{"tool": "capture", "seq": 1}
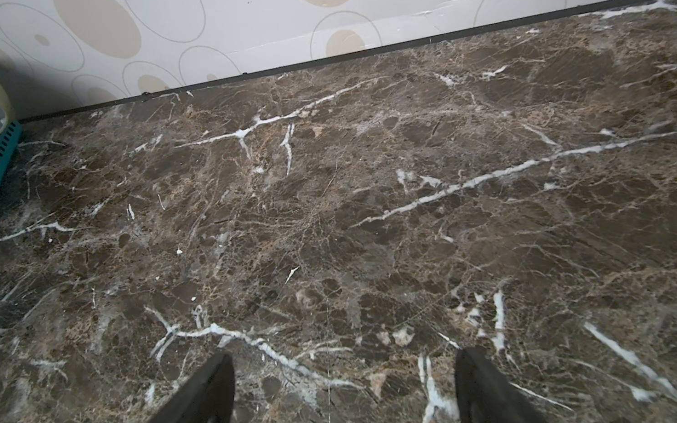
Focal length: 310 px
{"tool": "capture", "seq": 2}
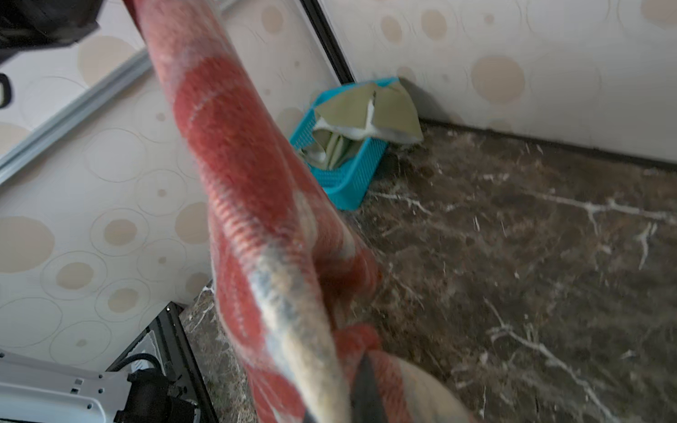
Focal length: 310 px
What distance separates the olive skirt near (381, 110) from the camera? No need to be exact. 63 cm
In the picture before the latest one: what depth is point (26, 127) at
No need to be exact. 55 cm
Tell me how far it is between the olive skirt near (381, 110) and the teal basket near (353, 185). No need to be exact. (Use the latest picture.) 16 cm
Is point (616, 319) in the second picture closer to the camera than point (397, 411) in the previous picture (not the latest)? no
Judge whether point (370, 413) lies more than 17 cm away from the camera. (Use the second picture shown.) no
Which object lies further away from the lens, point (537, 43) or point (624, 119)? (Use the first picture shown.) point (537, 43)
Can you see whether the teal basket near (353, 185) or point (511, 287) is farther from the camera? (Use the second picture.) the teal basket near (353, 185)
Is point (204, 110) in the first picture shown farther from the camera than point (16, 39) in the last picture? yes
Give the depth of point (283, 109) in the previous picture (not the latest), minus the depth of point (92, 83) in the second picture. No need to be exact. -18 cm
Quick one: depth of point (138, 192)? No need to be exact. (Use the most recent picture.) 67 cm
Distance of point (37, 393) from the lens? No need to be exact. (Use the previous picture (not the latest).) 31 cm
